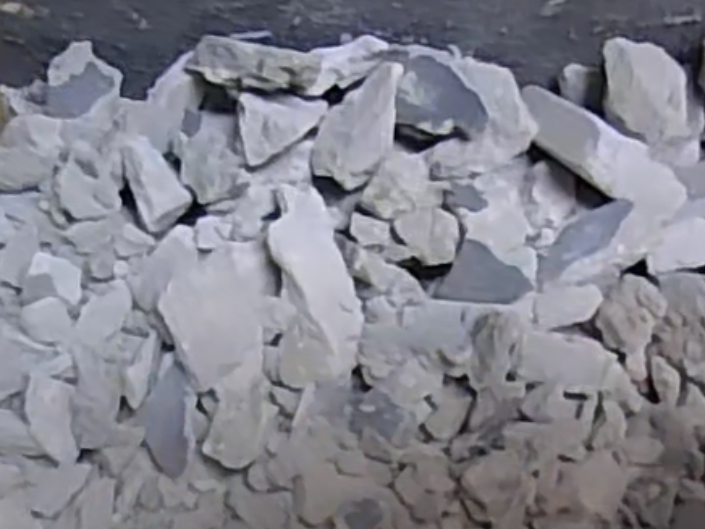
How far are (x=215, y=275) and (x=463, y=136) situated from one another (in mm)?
249

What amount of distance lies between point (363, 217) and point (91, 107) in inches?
9.59

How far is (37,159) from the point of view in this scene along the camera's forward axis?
0.80 metres

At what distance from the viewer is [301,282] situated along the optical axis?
0.82 metres

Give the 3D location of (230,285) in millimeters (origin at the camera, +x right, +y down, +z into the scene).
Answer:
(-93, 16, 785)

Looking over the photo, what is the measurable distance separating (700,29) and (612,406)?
358 millimetres

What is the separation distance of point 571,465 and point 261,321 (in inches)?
10.45

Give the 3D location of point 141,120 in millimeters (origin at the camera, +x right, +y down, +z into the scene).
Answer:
(-178, -121, 866)

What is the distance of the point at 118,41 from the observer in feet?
2.85

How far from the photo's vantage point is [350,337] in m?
0.82

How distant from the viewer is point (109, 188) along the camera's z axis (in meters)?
0.81

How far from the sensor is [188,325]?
76.8cm

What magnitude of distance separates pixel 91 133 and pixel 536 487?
0.45m

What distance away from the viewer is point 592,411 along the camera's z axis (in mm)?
820

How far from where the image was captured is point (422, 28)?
89.3cm

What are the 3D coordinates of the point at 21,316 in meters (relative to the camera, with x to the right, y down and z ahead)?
(-0.254, 0.040, 0.784)

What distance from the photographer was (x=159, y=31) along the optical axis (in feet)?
2.82

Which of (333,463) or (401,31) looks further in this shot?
(401,31)

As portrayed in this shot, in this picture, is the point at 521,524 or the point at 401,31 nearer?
the point at 521,524

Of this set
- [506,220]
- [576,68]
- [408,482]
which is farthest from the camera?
[576,68]

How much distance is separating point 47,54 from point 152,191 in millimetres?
163

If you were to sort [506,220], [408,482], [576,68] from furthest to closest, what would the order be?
[576,68] → [506,220] → [408,482]
